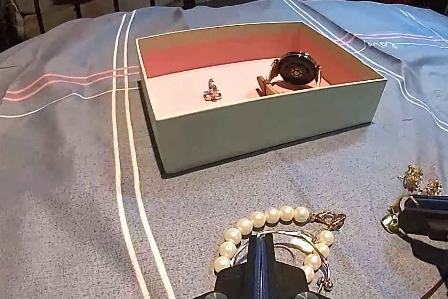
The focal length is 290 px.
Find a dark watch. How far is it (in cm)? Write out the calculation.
Pixel: (298, 68)
Edges: (271, 67), (321, 68)
Size in pixels = √((321 - 271)² + (68 - 67)²) = 50 px
True size ≈ 5.0 cm
Depth = focal length · true size / size in pixels = 290 · 5.0 / 50 = 29.0 cm
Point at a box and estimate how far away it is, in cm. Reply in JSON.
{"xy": [195, 133], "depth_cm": 18.8}
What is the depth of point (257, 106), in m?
0.195
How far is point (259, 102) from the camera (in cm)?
19.4
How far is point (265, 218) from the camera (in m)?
0.178
